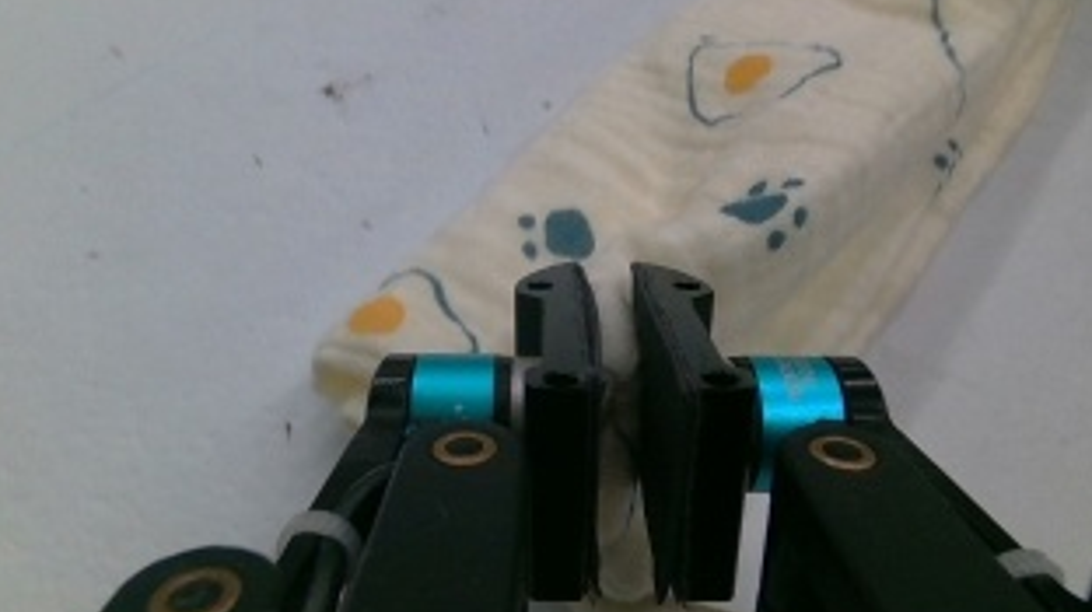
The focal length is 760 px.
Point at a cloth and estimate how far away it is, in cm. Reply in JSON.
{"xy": [771, 159], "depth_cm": 13.5}
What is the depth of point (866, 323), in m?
0.144
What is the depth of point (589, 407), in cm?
7.8
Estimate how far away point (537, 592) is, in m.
0.082
